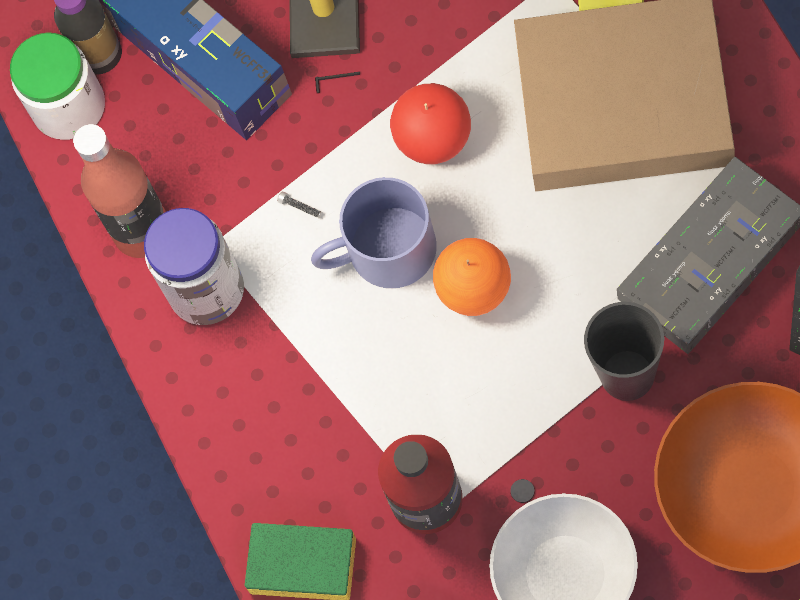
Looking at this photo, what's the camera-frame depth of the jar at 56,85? 2.53 metres
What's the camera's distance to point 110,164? 2.40 metres
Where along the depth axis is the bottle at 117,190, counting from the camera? 2.43 metres
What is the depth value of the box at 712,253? 2.47 metres
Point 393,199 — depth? 2.53 metres
